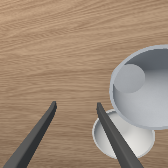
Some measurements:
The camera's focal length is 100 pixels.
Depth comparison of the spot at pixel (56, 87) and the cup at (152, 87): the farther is the spot at pixel (56, 87).
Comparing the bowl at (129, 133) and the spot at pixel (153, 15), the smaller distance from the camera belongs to the spot at pixel (153, 15).
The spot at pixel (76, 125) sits 19.0cm from the camera.
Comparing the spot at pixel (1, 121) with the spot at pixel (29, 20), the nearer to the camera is the spot at pixel (29, 20).
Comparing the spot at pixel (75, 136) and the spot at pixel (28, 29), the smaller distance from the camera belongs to the spot at pixel (28, 29).
